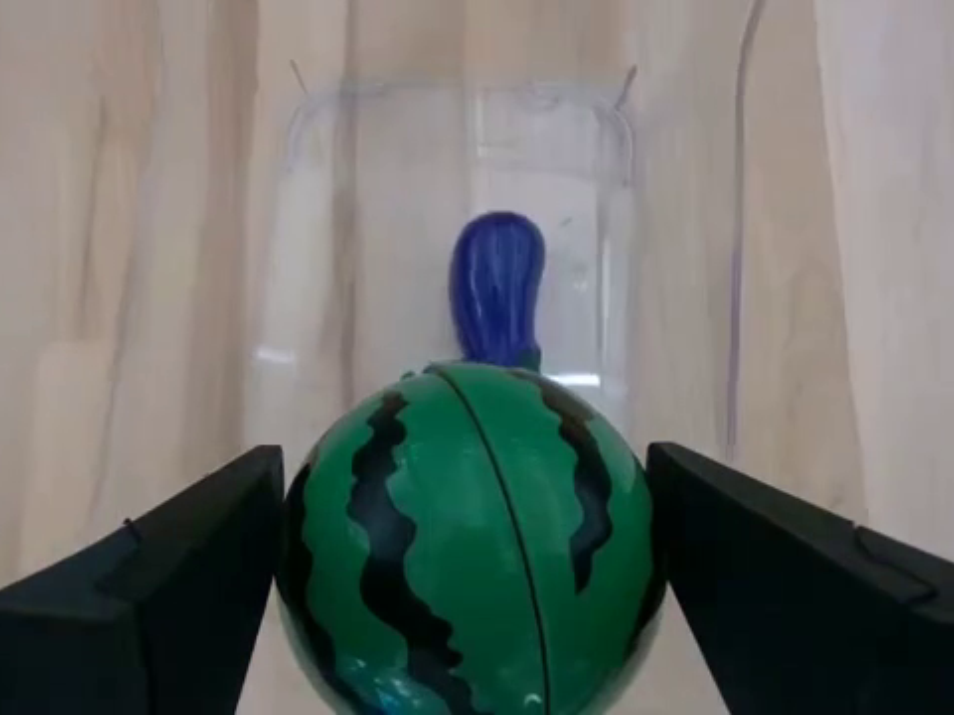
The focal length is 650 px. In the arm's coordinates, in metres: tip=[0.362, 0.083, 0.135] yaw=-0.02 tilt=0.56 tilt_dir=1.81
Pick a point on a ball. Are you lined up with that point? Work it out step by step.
Ball: pixel (472, 578)
Going straight down, the gripper lands at: (457, 468)
Error right in the picture ~ 0.003 m
Error up in the picture ~ -0.014 m
Picture right, in the arm's axes = (cos(yaw), sin(yaw)) = (cos(-0.02), sin(-0.02)) = (1.000, -0.020)
Picture up, in the arm's axes = (-sin(yaw), cos(yaw)) = (0.020, 1.000)
Move = error right * picture right + error up * picture up = 0.003 * (1.000, -0.020) + (-0.014) * (0.020, 1.000) = (0.003, -0.014) m
New position = tip + move = (0.362, 0.083) + (0.003, -0.014) = (0.365, 0.069) m
Distance to move = sqrt(0.003**2 + (-0.014)**2) = 0.014 m
Lined up (within 0.02 m)? 0.014 < 0.02, so yes
